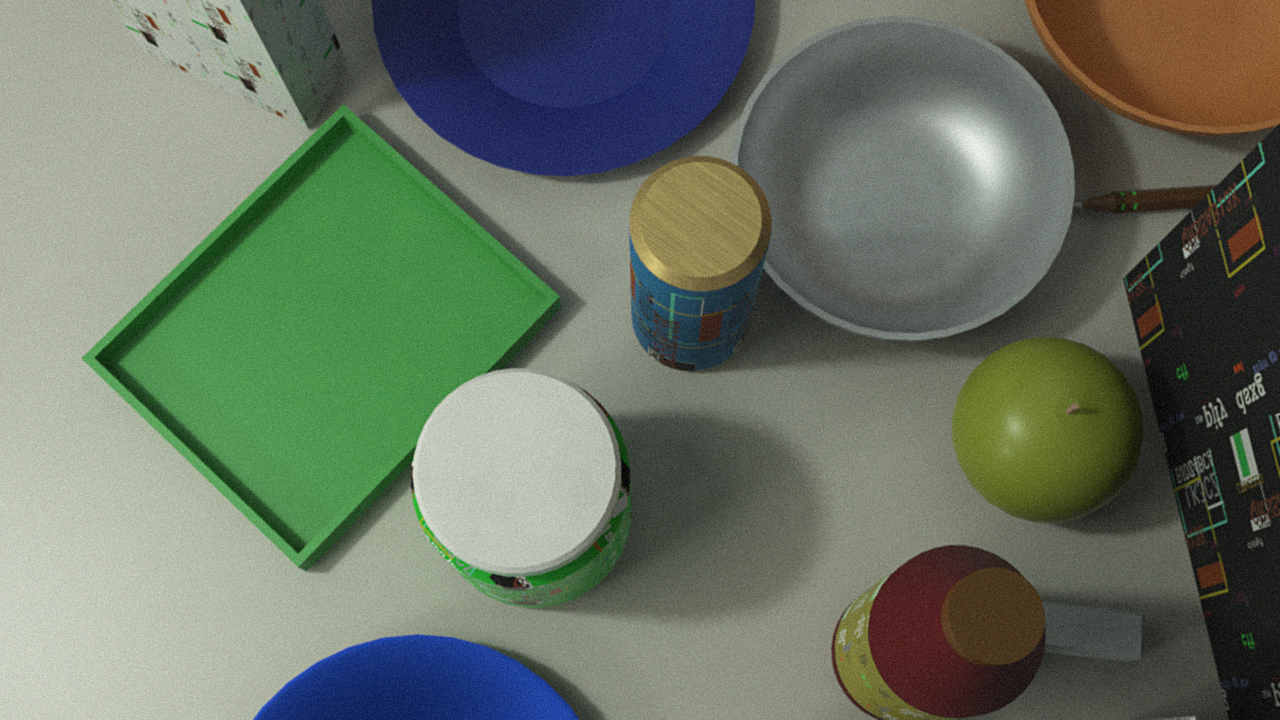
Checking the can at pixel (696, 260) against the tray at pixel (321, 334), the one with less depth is the can.
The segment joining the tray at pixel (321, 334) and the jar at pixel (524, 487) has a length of 6.7 inches.
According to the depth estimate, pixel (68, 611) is 26.8 inches from the camera.
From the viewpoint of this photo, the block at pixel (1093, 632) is 25.7 inches away.
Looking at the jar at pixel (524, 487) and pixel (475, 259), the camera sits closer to the jar at pixel (524, 487).
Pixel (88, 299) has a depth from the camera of 28.1 inches.
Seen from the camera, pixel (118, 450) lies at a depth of 27.5 inches.
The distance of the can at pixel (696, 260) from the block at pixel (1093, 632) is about 9.3 inches.
